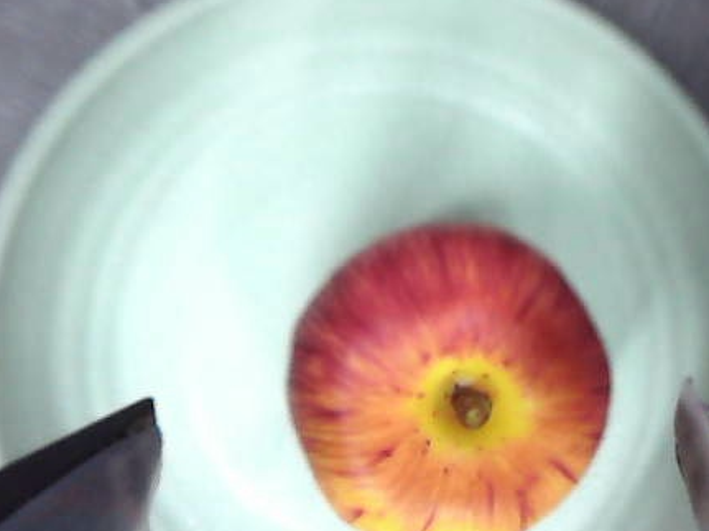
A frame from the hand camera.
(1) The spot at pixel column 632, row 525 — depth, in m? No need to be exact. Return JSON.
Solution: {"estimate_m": 0.20}
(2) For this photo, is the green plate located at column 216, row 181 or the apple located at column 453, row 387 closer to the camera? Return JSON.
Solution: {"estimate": "apple"}
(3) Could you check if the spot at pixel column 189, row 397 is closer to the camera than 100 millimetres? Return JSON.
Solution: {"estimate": false}
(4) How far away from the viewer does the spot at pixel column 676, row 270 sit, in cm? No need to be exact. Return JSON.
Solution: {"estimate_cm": 20}
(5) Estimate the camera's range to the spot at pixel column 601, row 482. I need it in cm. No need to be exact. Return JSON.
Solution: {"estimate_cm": 20}
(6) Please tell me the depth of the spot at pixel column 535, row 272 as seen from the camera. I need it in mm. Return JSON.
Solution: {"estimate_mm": 145}
